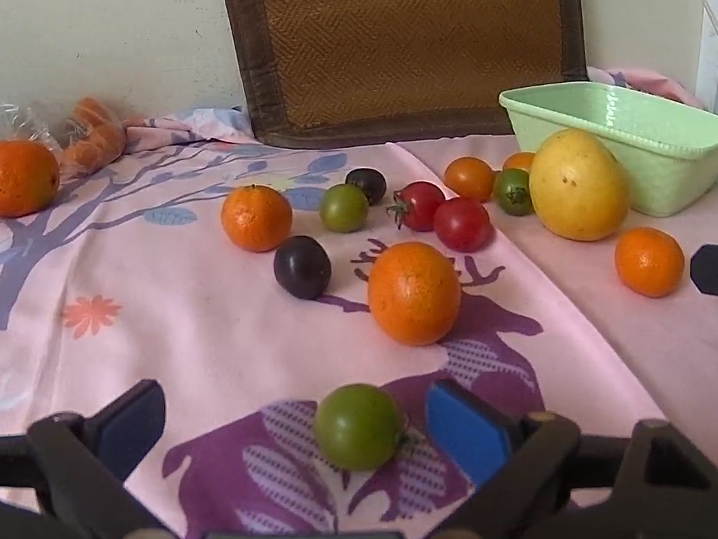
**Question:** Would turning the camera right reduce the error in centring the light green basket at (670, 163)?
**Answer:** yes

**Question:** To shove the light green basket at (670, 163) toward the middle of the image, which side of it do you press on, right or left?
**Answer:** right

